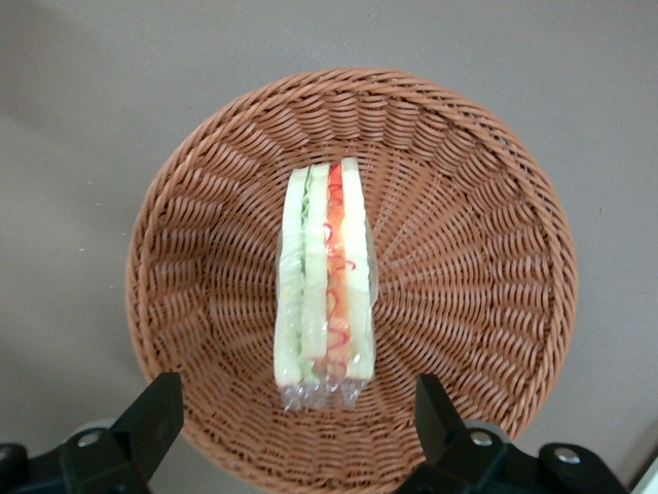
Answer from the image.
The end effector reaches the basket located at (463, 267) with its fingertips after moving 110 mm to the right, 19 mm up and 136 mm forward.
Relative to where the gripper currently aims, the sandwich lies 8 mm to the right and 29 mm up.
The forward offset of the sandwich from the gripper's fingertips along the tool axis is 55 mm.
